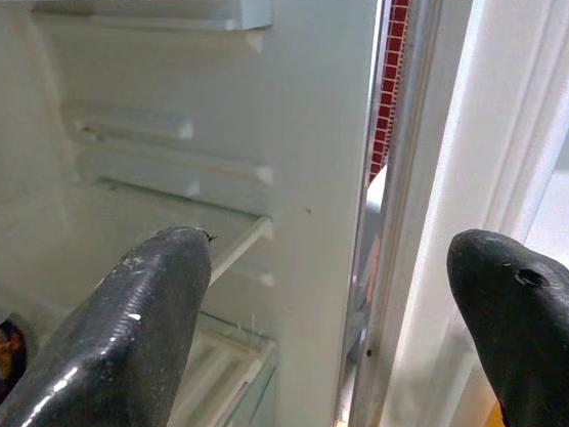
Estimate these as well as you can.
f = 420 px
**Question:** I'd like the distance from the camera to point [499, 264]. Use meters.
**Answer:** About 0.078 meters.

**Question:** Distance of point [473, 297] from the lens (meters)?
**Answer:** Approximately 0.089 meters.

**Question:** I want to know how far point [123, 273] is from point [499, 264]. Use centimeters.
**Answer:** I'd say 6.9 centimeters.

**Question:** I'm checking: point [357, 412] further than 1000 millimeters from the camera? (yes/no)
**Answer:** No.

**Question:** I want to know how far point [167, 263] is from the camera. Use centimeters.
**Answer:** Maybe 7.6 centimeters.

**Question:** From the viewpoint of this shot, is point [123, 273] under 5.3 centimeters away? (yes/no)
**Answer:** No.

